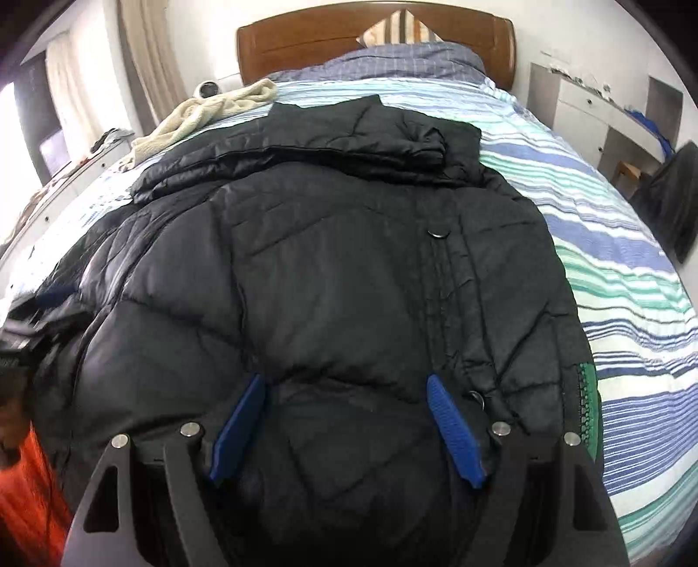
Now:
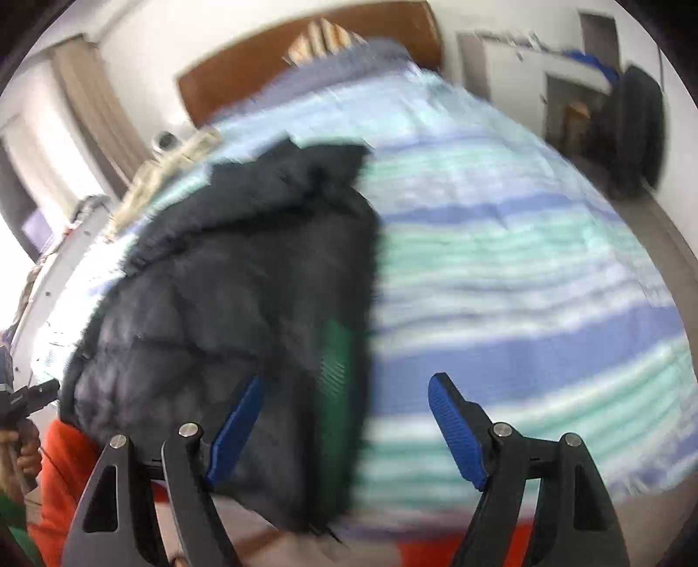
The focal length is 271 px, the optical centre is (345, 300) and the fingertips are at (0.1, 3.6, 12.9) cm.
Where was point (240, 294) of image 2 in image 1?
[360, 255]
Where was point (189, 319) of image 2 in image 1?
[240, 274]
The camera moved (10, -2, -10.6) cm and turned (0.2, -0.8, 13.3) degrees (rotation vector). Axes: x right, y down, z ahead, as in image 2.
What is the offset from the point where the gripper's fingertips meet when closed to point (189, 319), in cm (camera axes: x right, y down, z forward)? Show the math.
Same point in image 1: (240, 274)
Lens distortion: too large to triangulate
Depth by eye ~ 22.8 cm
Right of the camera ~ -15.0 cm
Down from the camera ~ 1.8 cm
From the fingertips = (right, down, depth) - fingertips = (-15.0, 1.8, 22.8) - (0.1, 3.6, 12.9) = (-15.1, -1.8, 9.9) cm
If I closed now, would that point be between the fingertips? no
